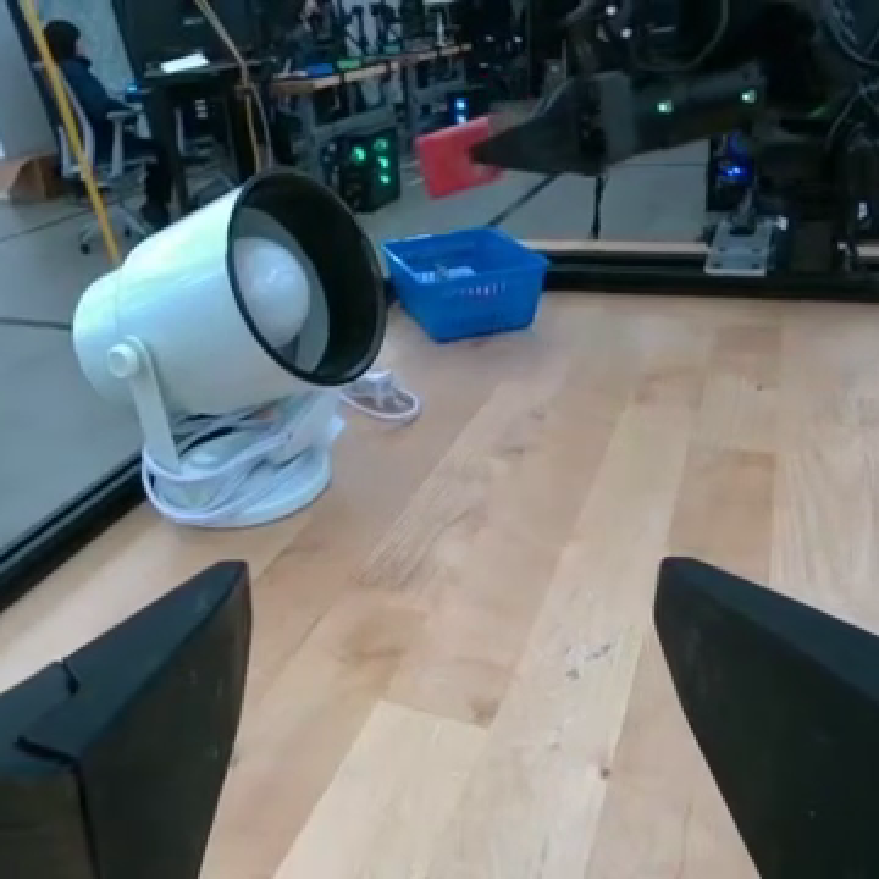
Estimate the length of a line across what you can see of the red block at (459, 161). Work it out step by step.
Real span ≈ 4.4 cm
Endpoints: (450, 127), (467, 188)
Apparent span = √((467 - 450)² + (188 - 127)²) = 63 px
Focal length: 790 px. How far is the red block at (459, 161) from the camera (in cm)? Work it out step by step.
Depth = focal length · real span / apparent span = 790 · 4.4 / 63 = 55.2 cm
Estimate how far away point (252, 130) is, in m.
4.505
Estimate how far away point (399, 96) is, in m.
5.296
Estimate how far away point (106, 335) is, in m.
0.405
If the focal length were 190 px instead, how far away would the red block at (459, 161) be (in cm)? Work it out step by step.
Depth = focal length · real span / apparent span = 190 · 4.4 / 63 = 13.3 cm
